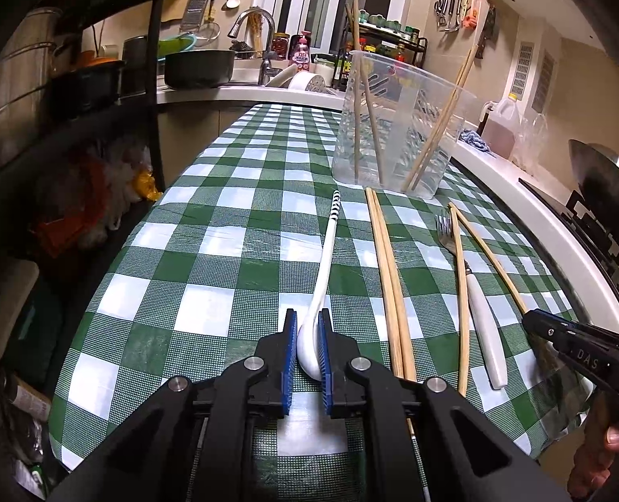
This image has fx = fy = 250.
(1) Camera distance of the surface at x=164, y=398? In cm, please.
Solution: around 5 centimeters
(2) Checking: how far is the surface at x=200, y=206 from my camera right now? In cm, please.
Solution: around 20 centimeters
(3) depth of the surface at x=130, y=327
In cm, please.
Solution: around 11 centimeters
